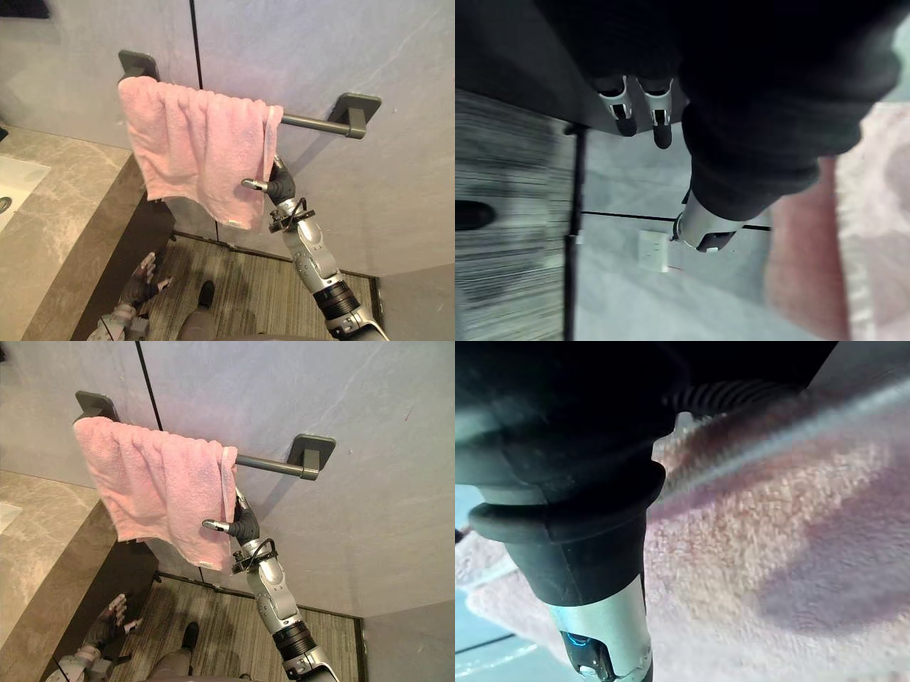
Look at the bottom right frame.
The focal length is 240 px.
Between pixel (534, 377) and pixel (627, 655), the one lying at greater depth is pixel (627, 655).
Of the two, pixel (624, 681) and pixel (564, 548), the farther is pixel (624, 681).
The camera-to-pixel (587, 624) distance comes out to 70 mm.
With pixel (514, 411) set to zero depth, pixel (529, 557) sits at 22 mm.
